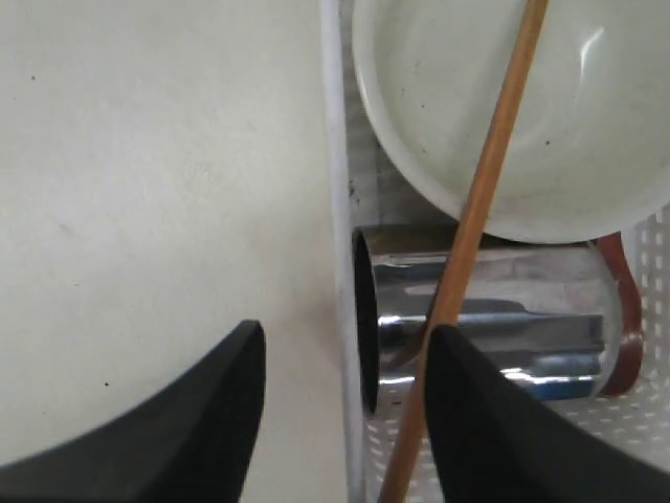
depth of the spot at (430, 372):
11.4 cm
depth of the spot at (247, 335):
10.5 cm
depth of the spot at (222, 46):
20.7 cm
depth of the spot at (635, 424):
23.6 cm
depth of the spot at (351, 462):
22.3 cm
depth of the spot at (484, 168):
16.7 cm
